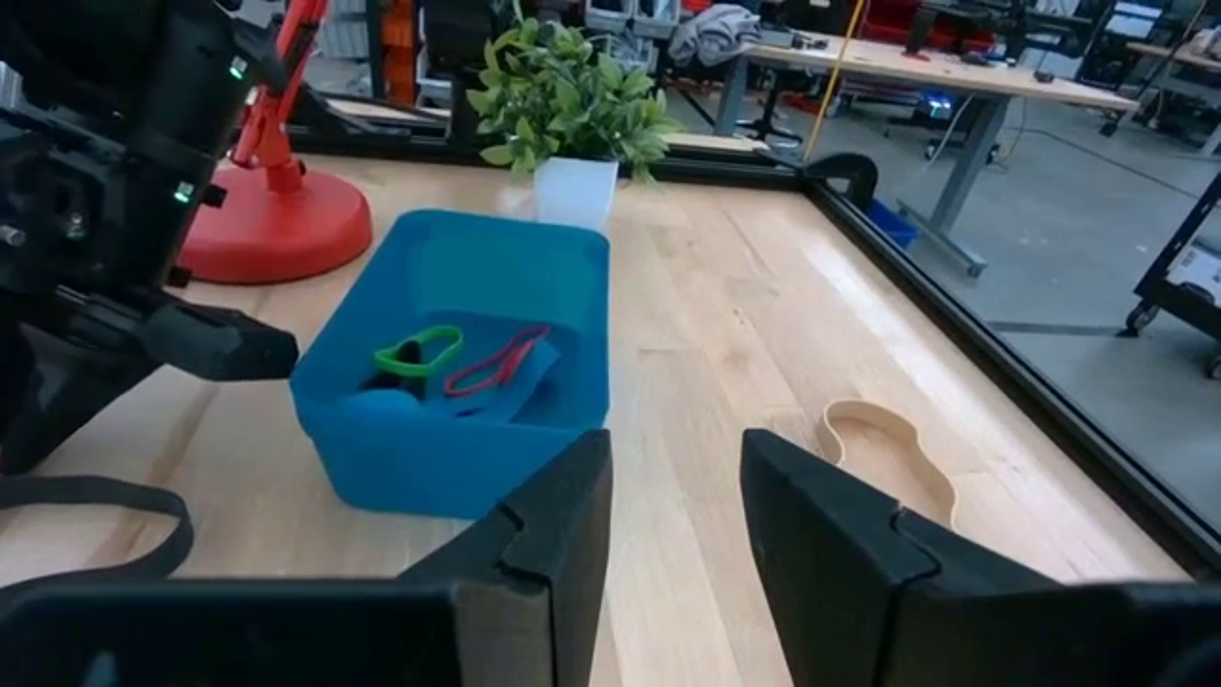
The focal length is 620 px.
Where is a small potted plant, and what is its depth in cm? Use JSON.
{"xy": [575, 121], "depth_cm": 44.9}
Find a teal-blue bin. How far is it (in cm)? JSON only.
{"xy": [489, 275], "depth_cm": 40.1}
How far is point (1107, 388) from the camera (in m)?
2.07
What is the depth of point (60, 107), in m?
0.21
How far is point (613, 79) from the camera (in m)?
0.44
